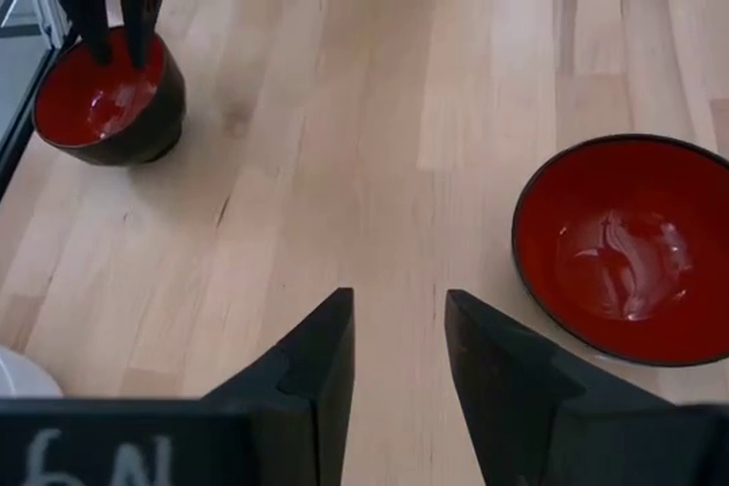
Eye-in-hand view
1. What's the horizontal offset of the small dark red bowl at pixel (650, 224) from the tool tip in this view, in mm? A rough figure will do. Say it as you would aloud.
Right: one hundred fifty-three millimetres
2. How much reach is still needed along the approach axis to get level with the small dark red bowl at pixel (650, 224), in mm? A rough figure will do. Say it as you would aloud.
One hundred twenty-eight millimetres
